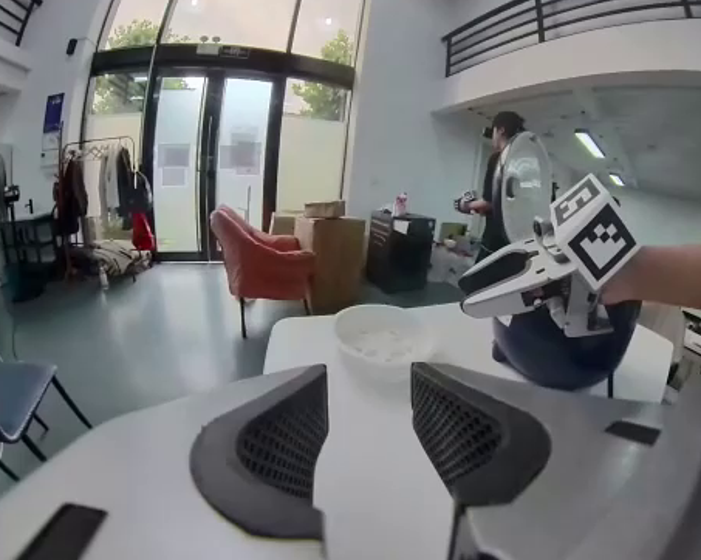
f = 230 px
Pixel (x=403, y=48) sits 2.21 m from the camera.
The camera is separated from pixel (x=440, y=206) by 3.34 m.
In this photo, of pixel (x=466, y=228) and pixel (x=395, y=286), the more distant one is pixel (x=466, y=228).
